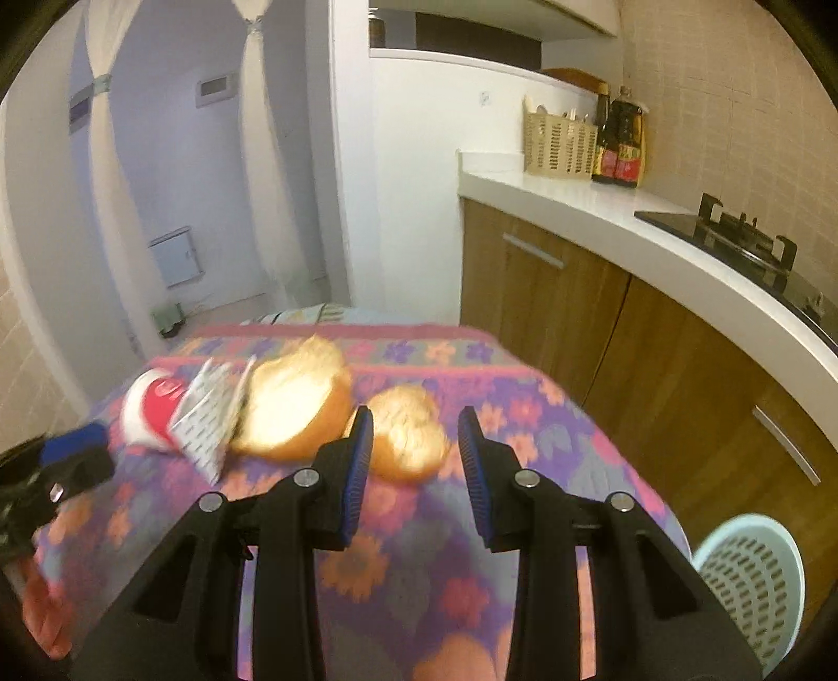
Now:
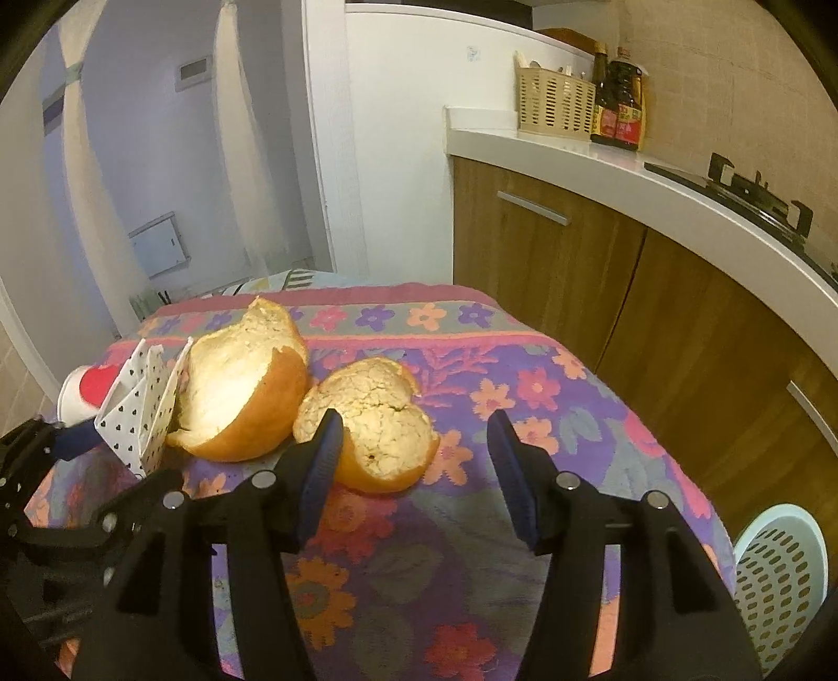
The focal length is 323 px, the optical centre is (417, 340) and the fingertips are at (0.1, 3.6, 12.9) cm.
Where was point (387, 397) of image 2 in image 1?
[412, 415]
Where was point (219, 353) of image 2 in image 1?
[276, 377]
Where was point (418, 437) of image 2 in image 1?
[436, 442]
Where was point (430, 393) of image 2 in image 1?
[443, 412]
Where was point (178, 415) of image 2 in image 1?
[240, 425]
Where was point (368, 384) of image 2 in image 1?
[398, 405]
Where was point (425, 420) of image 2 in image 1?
[440, 432]
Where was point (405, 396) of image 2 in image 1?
[425, 414]
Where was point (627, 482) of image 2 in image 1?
[591, 486]
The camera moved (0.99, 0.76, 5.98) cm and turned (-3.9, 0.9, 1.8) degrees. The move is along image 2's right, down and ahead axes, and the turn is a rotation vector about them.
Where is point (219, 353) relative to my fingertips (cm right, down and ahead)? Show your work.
Same point in image 1: (276, 377)
Lens distortion: too large to triangulate
Depth ~ 17.0 cm
Right of the camera ~ -12.0 cm
Down from the camera ~ 0.8 cm
From the fingertips = (right, down, depth) - fingertips = (-12.0, 0.8, 17.0) - (0.1, 3.6, 12.9) = (-12.1, -2.8, 4.1) cm
Is that point where the fingertips would close? no
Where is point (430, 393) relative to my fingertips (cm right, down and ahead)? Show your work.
Same point in image 1: (443, 412)
Lens distortion: small
Without the rotation = (443, 412) rotated by (3.9, -0.9, -1.8) degrees = (439, 388)
Shift in x = 439 - 430 = 9 px, too small to triangulate
Depth ~ 18.7 cm
Right of the camera = (x - centre x) * depth / focal length = (430 - 417) * 18.7 / 323 = 0.8 cm
Down from the camera = (y - centre y) * depth / focal length = (393 - 340) * 18.7 / 323 = 3.1 cm
From the fingertips = (right, down, depth) - fingertips = (0.8, 3.1, 18.7) - (0.1, 3.6, 12.9) = (0.7, -0.5, 5.8) cm
Is that point where the fingertips would close? no
